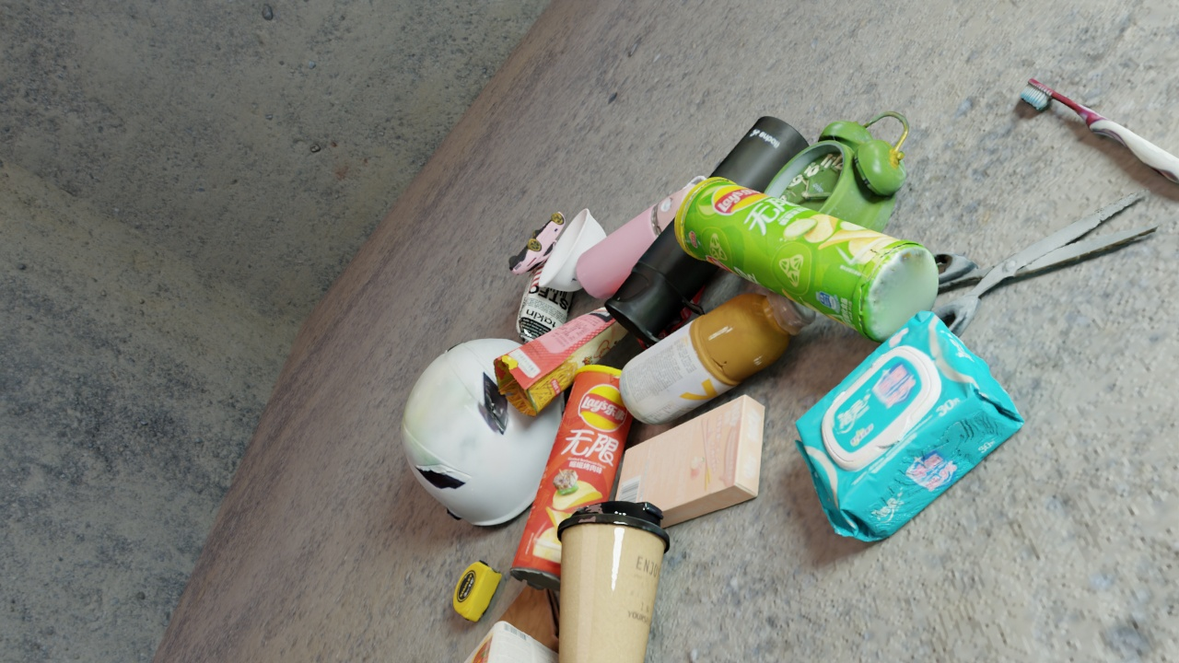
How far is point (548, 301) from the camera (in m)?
1.120
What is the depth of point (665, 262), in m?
0.780
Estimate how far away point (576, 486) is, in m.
0.776
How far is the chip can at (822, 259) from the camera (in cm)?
63.7
